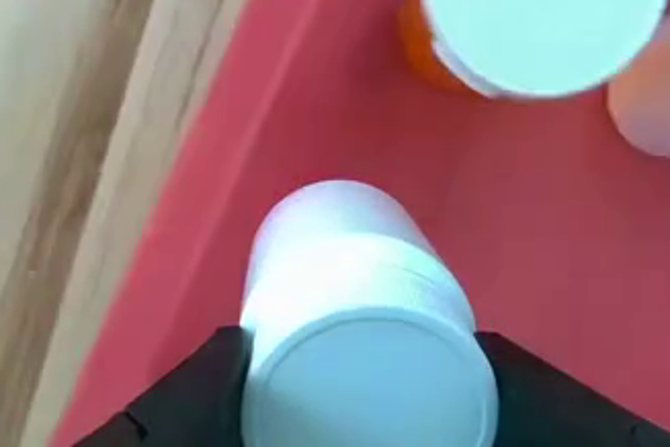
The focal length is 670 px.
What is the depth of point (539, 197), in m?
0.203
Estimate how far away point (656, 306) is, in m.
0.211
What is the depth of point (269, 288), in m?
0.105
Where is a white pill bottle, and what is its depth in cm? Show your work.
Pixel: (363, 363)
Edge pixels: (251, 358), (485, 354)
Size in pixels = sqrt((485 - 251)^2 + (358 - 354)^2) = 234 px
Physical size ≈ 3.1 cm
Depth = focal length * physical size / size in pixels = 670 * 3.1 / 234 = 8.9 cm
